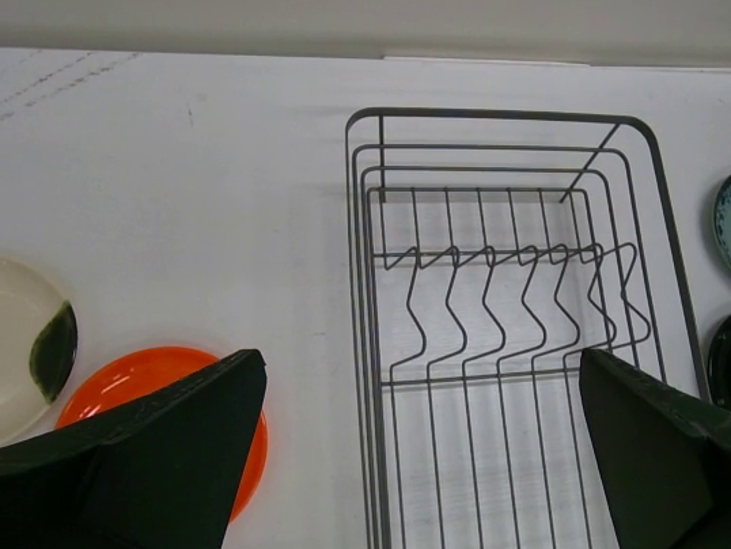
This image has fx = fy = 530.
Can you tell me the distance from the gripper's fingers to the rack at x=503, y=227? approximately 37.4 cm
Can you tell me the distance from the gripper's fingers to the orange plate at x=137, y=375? approximately 34.5 cm
